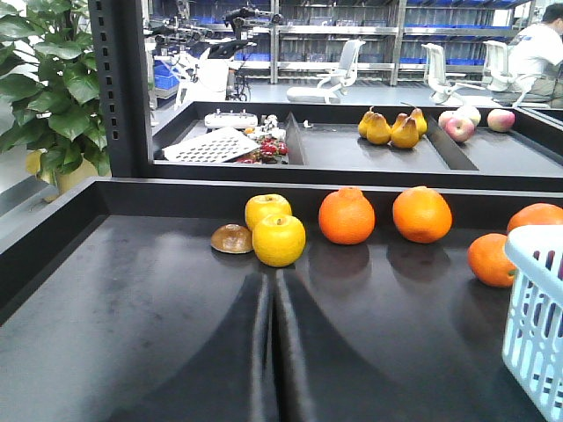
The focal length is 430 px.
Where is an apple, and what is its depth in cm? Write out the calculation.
Position in the image: (501, 119)
Opposite edges: (499, 131), (502, 109)
Size in pixels = √((502 - 499)² + (131 - 109)²) = 22 px
True size ≈ 7.3 cm
Depth = focal length × true size / size in pixels = 430 × 7.3 / 22 = 142.7 cm
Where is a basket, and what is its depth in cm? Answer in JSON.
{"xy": [532, 346], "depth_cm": 43.1}
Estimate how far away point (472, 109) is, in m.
1.469
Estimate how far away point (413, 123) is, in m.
1.292
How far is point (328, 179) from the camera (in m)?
0.927
